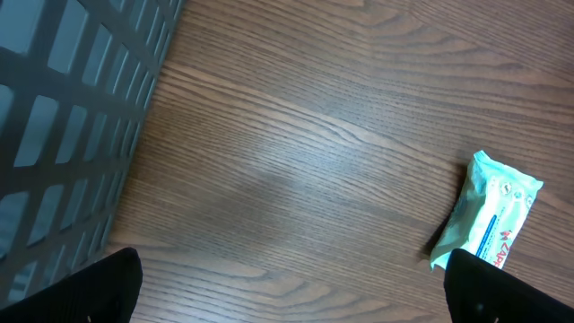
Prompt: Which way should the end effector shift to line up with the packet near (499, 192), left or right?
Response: right

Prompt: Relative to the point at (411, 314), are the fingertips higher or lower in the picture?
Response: higher

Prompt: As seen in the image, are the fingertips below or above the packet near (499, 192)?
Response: below

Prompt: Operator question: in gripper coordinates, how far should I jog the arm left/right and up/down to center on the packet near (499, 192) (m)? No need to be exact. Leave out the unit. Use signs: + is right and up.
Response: (0.20, -0.07)

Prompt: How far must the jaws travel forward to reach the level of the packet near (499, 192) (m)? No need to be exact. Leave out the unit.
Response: 0.16

